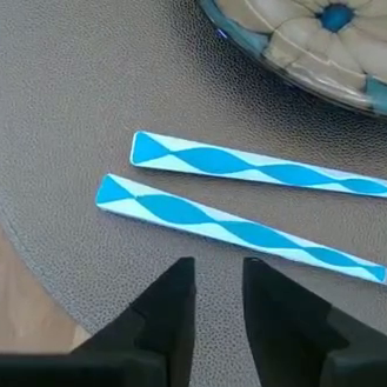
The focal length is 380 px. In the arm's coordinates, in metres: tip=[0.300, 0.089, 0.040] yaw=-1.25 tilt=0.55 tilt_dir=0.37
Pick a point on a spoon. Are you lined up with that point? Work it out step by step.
Spoon: pixel (246, 230)
Going straight down, the gripper lands at: (213, 278)
Gap right in the image: about 0.013 m
Gap up in the image: about 0.020 m
Image right, in the arm's axes = (cos(yaw), sin(yaw)) = (cos(-1.25), sin(-1.25)) = (0.315, -0.949)
Image up, in the arm's axes = (-sin(yaw), cos(yaw)) = (0.949, 0.315)
Move = gap right * image right + gap up * image up = 0.013 * (0.315, -0.949) + 0.020 * (0.949, 0.315) = (0.023, -0.006) m
New position = tip + move = (0.300, 0.089) + (0.023, -0.006) = (0.323, 0.083) m
Distance to move = sqrt(0.023^2 + (-0.006)^2) = 0.024 m
Lined up (within 0.02 m)? 0.024 >= 0.02, so no
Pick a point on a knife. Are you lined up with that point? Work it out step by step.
Knife: pixel (268, 171)
Going straight down, the gripper lands at: (213, 278)
Gap right in the image: about 0.024 m
Gap up in the image: about 0.046 m
Image right, in the arm's axes = (cos(yaw), sin(yaw)) = (cos(-1.25), sin(-1.25)) = (0.315, -0.949)
Image up, in the arm's axes = (-sin(yaw), cos(yaw)) = (0.949, 0.315)
Move = gap right * image right + gap up * image up = 0.024 * (0.315, -0.949) + 0.046 * (0.949, 0.315) = (0.051, -0.008) m
New position = tip + move = (0.300, 0.089) + (0.051, -0.008) = (0.351, 0.081) m
Distance to move = sqrt(0.051^2 + (-0.008)^2) = 0.052 m
Lined up (within 0.02 m)? 0.052 >= 0.02, so no
